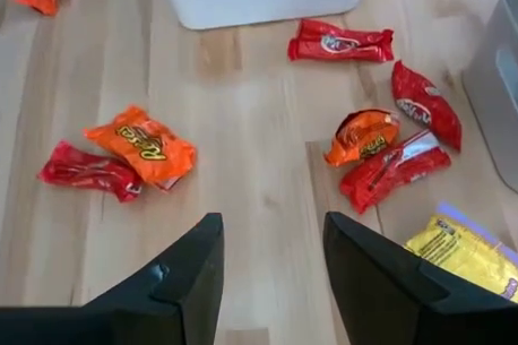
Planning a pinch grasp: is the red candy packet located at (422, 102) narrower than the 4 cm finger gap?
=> Yep.
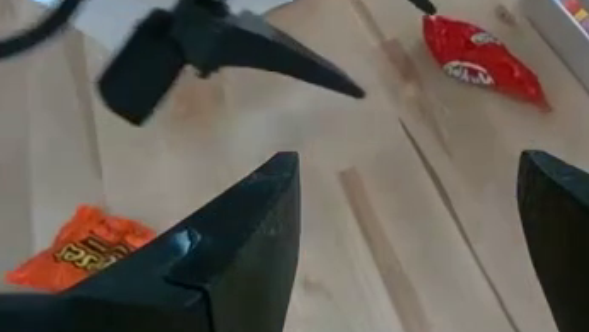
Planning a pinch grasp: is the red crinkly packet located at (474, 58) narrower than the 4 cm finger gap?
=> Yep.
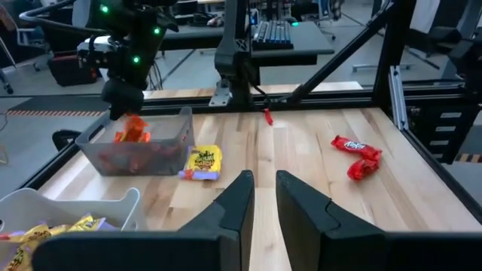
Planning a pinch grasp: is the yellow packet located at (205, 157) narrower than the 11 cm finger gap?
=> Yep.
